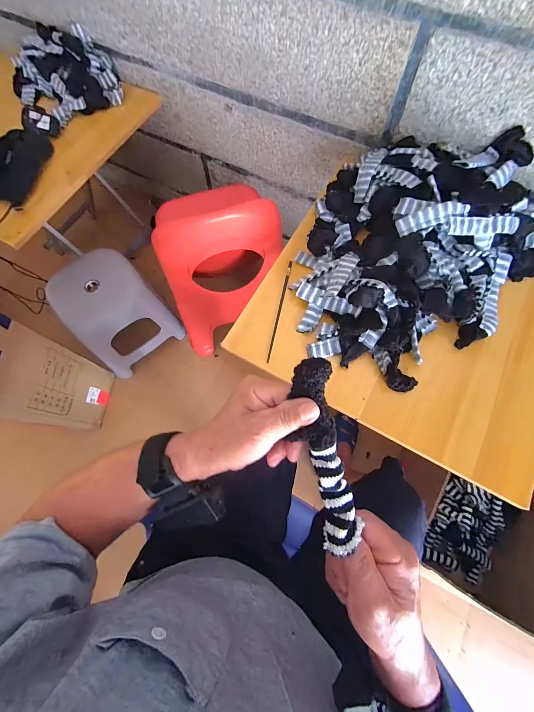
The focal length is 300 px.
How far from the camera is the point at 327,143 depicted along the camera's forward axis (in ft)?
2.606

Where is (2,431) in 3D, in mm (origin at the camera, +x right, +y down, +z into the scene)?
(-847, 243, 960)

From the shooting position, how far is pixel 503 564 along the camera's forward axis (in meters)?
0.795

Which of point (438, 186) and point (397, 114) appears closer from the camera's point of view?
point (438, 186)

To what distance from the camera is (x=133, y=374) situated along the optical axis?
1149mm

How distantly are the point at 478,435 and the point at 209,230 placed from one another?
647 mm

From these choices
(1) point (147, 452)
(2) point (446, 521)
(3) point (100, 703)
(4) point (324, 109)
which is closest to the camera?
(3) point (100, 703)

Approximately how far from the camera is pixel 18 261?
1.194 metres

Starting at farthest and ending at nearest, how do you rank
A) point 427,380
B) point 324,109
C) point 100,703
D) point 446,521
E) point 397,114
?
1. point 446,521
2. point 324,109
3. point 397,114
4. point 427,380
5. point 100,703

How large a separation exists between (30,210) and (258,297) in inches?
25.40

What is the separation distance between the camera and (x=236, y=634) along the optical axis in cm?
28.0

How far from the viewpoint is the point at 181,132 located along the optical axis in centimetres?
101.2

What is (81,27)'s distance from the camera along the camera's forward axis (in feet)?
2.845

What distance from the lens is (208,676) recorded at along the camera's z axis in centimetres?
22.2

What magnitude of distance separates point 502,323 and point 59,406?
113.8cm

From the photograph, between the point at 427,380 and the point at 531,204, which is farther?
the point at 531,204

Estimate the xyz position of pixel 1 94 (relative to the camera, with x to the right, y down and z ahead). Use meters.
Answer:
(-0.875, -0.860, 0.986)

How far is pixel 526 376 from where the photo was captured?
1.827 ft

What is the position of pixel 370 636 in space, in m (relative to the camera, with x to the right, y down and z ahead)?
(0.080, 0.216, 0.231)

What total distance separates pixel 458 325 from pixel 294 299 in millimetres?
329

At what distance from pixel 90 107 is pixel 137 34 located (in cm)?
22.7

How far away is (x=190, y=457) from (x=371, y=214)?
634mm

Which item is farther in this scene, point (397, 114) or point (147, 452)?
point (397, 114)
